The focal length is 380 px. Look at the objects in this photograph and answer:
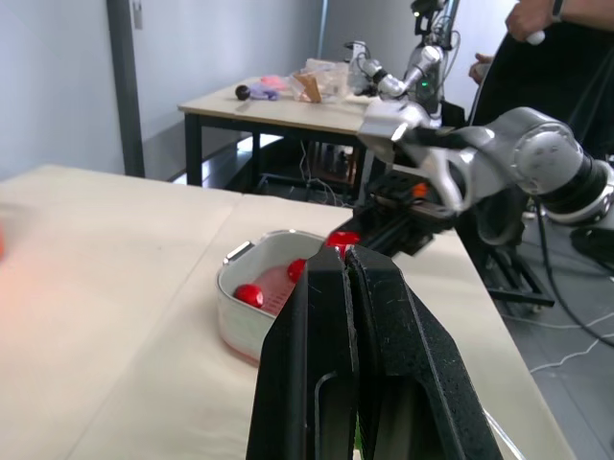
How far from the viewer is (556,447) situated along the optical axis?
1.063 ft

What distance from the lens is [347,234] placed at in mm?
289

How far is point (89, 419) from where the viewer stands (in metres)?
0.292

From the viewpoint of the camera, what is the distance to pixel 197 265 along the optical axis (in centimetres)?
48.3

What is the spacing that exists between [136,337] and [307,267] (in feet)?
1.154

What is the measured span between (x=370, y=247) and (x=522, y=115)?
0.172 meters

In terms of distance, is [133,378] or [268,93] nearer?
[133,378]

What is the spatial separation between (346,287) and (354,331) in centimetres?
1.0

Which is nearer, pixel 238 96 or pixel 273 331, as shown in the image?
pixel 273 331

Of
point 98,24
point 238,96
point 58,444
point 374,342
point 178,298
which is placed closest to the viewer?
point 374,342

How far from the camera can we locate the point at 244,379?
1.118 ft

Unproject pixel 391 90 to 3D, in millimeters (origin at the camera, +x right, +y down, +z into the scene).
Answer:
(265, -453, 1216)

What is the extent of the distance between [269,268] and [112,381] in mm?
187

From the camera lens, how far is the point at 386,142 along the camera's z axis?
0.975 feet

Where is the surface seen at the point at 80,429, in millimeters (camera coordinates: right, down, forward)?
(-174, 151, 284)

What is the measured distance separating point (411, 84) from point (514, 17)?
0.433 m

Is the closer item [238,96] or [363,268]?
[363,268]

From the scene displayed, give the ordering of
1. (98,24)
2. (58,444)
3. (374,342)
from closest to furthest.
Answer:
1. (374,342)
2. (58,444)
3. (98,24)

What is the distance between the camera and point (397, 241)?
0.281 meters

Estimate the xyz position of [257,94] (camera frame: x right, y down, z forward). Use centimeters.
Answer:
(-20.2, -53.0, 146.3)

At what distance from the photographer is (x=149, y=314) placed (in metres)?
0.400

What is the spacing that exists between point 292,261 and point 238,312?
0.133 m

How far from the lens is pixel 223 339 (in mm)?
378
